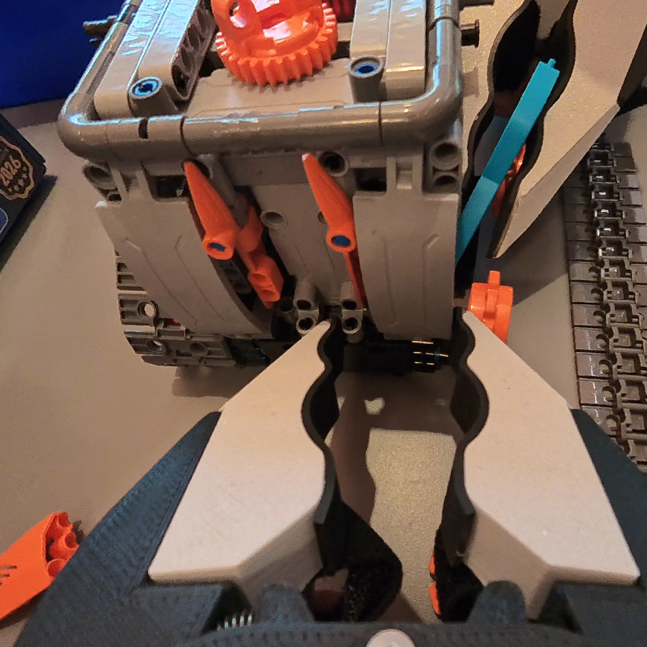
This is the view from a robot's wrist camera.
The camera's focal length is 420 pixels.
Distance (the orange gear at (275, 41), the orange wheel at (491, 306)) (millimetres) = 96
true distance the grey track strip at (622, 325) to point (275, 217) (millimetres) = 145
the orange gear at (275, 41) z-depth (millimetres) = 102
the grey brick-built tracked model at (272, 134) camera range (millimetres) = 93
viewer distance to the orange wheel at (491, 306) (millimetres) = 142
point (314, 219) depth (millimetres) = 117
